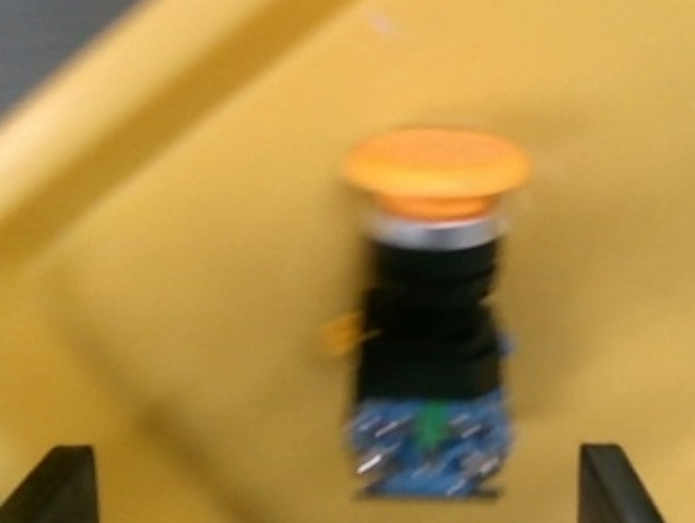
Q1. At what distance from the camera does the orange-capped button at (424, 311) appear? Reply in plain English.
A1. Approximately 17.4 cm.

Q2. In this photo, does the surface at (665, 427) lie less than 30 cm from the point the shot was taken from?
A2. yes

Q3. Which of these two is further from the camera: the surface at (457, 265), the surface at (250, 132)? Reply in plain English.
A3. The surface at (250, 132), it's more distant.

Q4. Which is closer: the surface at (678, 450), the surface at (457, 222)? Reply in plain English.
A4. The surface at (457, 222) sits closer.

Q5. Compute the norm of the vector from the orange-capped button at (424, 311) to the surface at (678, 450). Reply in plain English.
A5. Roughly 8.8 cm in a straight line.

